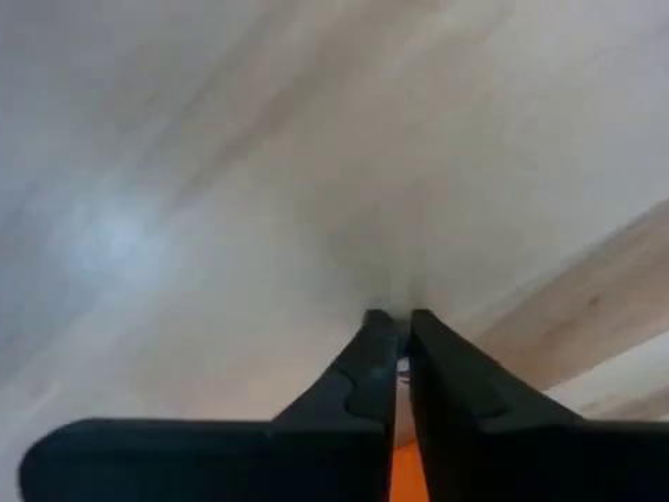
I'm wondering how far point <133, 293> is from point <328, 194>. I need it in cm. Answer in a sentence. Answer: Point <328, 194> and point <133, 293> are 4.9 centimetres apart.
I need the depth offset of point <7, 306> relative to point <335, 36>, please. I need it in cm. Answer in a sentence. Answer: The additional distance from the camera to point <7, 306>, beyond point <335, 36>, is 3.2 centimetres.
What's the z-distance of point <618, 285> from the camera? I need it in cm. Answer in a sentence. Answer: Point <618, 285> lies at roughly 10.5 centimetres from the camera.
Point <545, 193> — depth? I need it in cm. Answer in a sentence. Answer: The range from the camera to point <545, 193> is 8.9 centimetres.
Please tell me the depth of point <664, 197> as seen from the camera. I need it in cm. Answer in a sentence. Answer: Point <664, 197> appears at a camera distance of 9.0 centimetres.
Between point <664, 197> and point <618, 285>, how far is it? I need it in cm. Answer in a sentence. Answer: The 3D distance between point <618, 285> and point <664, 197> comes to 2.5 centimetres.
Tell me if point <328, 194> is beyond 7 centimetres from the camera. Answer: yep
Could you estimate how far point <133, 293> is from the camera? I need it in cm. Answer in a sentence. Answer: Point <133, 293> is at a depth of 10.2 centimetres.
